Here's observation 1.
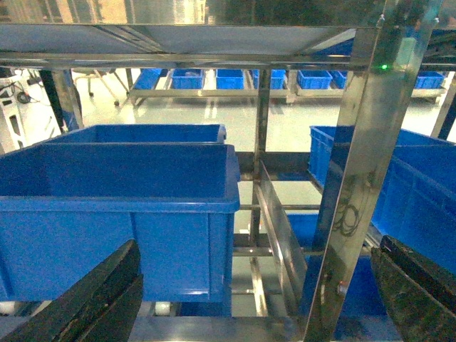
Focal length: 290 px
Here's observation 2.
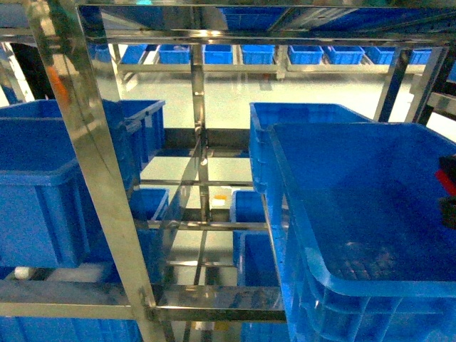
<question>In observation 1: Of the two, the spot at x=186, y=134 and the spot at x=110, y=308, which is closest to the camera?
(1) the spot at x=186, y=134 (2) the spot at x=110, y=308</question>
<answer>2</answer>
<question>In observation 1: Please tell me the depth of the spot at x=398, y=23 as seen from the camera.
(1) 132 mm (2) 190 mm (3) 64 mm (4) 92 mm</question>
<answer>2</answer>
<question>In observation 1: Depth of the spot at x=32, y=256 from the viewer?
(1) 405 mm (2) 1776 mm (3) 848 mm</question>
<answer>1</answer>
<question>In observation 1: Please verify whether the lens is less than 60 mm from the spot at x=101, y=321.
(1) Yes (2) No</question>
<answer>2</answer>
